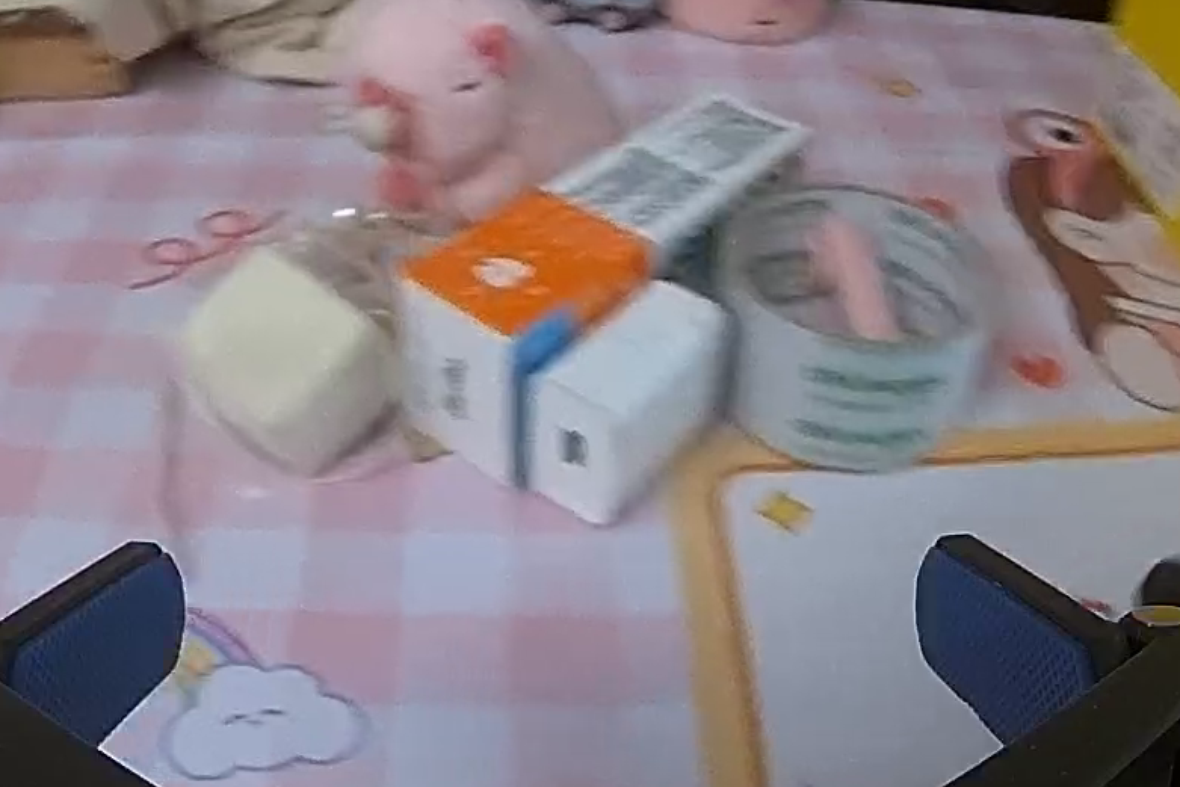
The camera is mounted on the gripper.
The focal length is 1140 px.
**Question:** To make the pink plush pig's bounding box enclose the cream cube at pixel x=281, y=360 as well, do you extend it on the left or right side?
**Answer:** left

**Question:** Which of the two gets the larger horizontal pixel coordinate, the cream cube at pixel x=281, y=360 or the pink plush pig?
**Answer:** the pink plush pig

